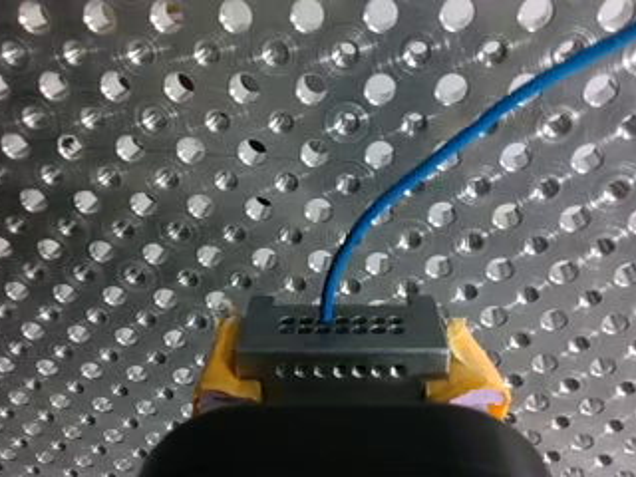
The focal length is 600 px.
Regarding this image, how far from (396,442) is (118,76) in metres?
0.147

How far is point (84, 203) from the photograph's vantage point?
21.0 cm

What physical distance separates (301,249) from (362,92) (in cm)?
5.9

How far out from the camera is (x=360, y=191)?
191 mm

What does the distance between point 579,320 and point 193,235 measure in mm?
136

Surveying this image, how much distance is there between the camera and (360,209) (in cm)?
19.4

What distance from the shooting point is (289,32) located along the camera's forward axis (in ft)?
0.554

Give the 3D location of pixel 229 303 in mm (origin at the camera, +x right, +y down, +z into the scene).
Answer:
(-33, 24, 223)

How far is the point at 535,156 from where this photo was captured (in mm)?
176

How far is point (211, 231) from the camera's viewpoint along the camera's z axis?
8.17 inches

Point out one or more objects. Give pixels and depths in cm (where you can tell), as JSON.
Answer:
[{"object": "blue cable", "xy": [424, 165]}, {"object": "perforated table", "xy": [56, 199], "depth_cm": 21.0}]

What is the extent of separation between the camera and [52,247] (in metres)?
0.222

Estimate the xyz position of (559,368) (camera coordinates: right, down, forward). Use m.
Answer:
(0.088, 0.047, 0.215)

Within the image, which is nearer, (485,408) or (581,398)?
(485,408)

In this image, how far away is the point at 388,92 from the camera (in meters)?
0.173

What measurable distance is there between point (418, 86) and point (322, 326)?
0.275 ft

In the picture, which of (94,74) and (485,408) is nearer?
(485,408)
